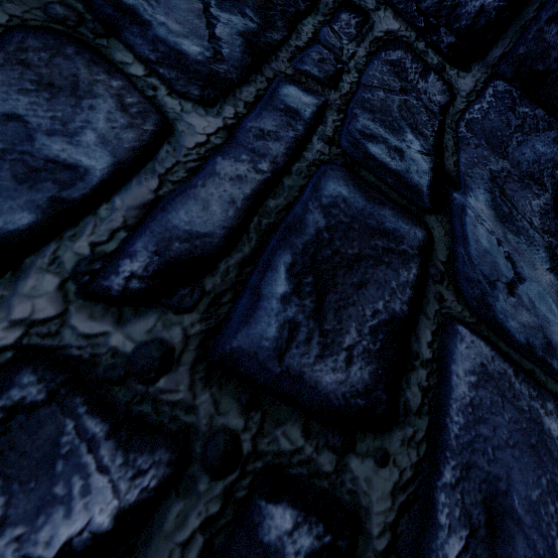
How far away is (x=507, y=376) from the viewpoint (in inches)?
30.0

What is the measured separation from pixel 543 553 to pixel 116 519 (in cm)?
76

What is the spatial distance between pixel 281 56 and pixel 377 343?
86cm

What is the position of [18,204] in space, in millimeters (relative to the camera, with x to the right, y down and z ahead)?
(-391, -110, 484)

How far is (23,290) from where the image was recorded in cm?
44

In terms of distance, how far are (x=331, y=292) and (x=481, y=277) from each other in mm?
513

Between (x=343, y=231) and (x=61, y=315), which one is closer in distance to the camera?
(x=61, y=315)

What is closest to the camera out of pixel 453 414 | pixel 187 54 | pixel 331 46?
pixel 453 414

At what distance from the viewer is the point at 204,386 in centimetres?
47

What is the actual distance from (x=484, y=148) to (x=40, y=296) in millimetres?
1507

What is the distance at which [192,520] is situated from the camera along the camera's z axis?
395 millimetres

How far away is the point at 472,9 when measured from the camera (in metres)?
1.30

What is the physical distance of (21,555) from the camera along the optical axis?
1.06 ft

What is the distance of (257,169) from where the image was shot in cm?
73

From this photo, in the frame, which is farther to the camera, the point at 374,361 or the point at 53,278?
the point at 374,361

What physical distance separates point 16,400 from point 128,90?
0.61 m

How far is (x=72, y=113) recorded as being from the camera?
1.95ft

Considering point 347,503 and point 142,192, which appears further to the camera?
point 142,192

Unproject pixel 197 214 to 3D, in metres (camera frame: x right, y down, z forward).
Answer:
(-0.15, -0.12, 0.61)

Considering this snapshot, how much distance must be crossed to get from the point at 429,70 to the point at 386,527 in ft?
4.91

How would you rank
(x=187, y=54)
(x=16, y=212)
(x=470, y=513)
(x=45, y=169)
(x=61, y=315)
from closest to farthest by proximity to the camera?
(x=61, y=315), (x=16, y=212), (x=45, y=169), (x=470, y=513), (x=187, y=54)

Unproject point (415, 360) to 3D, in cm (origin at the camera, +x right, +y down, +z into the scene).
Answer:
(28, 17, 67)

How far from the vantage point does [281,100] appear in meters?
0.88
